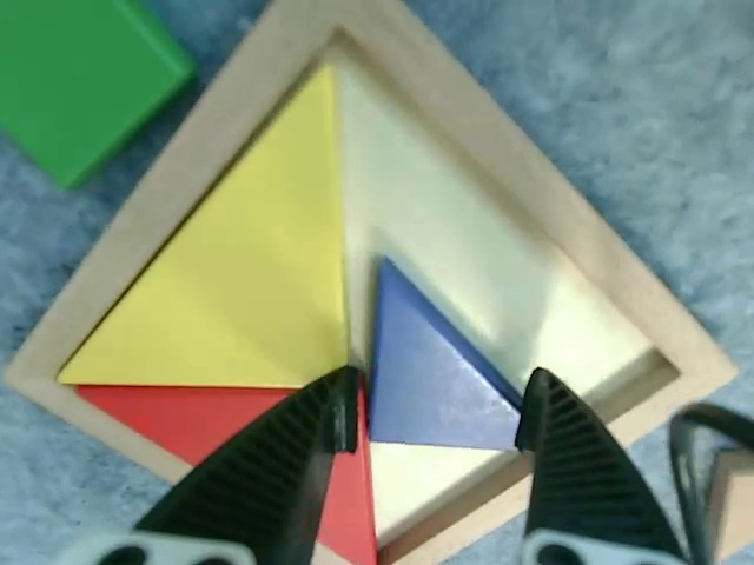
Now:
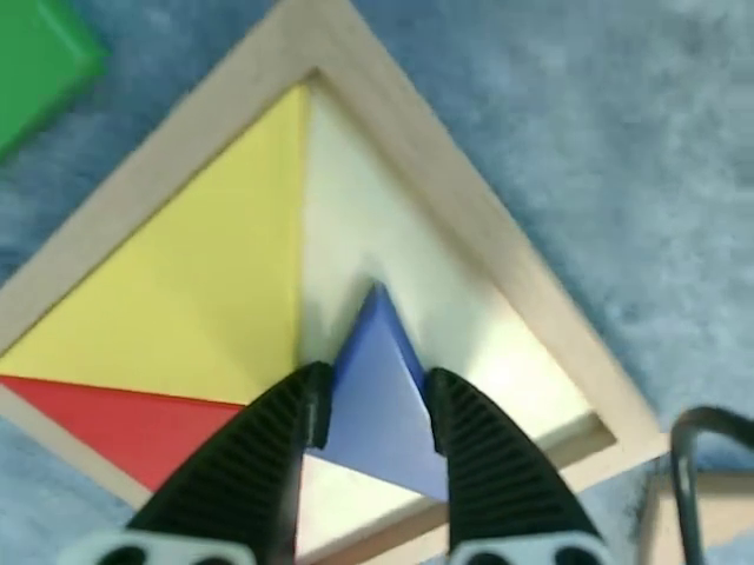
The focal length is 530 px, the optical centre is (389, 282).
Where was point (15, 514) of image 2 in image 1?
[85, 514]
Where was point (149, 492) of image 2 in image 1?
hidden
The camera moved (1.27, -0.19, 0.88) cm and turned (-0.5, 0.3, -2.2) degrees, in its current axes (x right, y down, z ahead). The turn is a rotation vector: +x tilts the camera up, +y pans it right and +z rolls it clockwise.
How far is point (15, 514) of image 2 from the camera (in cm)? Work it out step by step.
In image 1: (85, 514)
Lens distortion: small
With the camera's turn undone = (85, 514) rotated by (0.5, -0.3, 2.2) degrees = (74, 497)
Disparity in x = 74 − 15 = 59 px
Pixels from centre = 74 − 389 = -315 px
Depth = (focal length × move right − pixels from centre × move ahead) / disparity = (530 × 1.27 − (-315) × 0.88) / 59 = (673.1 − (-277.2)) / 59 = 950.3 / 59 = 16.1 cm
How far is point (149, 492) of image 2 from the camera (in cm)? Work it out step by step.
In image 1: hidden, so can't triangulate
Depth by eye ≈ 13.6 cm
